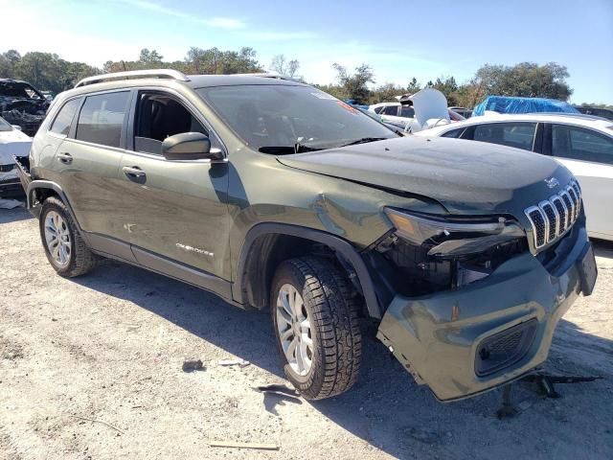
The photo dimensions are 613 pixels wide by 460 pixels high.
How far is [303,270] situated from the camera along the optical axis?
2.81 m

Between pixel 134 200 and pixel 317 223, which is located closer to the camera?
pixel 317 223

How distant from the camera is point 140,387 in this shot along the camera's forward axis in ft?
10.6

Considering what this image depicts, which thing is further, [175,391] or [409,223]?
[175,391]

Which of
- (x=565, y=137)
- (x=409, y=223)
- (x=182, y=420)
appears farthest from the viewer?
(x=565, y=137)

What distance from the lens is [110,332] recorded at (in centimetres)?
398

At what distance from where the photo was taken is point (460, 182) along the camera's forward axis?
2.46 meters

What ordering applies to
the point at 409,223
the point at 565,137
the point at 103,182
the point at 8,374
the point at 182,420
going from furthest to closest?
1. the point at 565,137
2. the point at 103,182
3. the point at 8,374
4. the point at 182,420
5. the point at 409,223

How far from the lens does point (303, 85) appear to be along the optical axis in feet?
14.2

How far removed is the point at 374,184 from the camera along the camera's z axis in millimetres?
2533

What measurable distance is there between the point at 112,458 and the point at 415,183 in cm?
203

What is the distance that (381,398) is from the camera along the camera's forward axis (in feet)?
10.0

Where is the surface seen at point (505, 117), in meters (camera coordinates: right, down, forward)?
(2.43, -1.38, 6.33)

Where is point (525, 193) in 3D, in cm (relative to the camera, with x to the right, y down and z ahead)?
(105, -18, 248)

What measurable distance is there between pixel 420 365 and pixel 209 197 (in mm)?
1672

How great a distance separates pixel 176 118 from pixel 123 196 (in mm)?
731

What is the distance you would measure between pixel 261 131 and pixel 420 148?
103 cm

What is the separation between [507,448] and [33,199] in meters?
4.79

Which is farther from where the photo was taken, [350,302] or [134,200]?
[134,200]

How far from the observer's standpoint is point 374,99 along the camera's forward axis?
45188 millimetres

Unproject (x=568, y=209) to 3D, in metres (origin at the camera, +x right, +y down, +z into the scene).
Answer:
(1.41, -0.11, 2.79)

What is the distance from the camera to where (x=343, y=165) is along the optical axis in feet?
9.05

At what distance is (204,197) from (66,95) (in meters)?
2.60
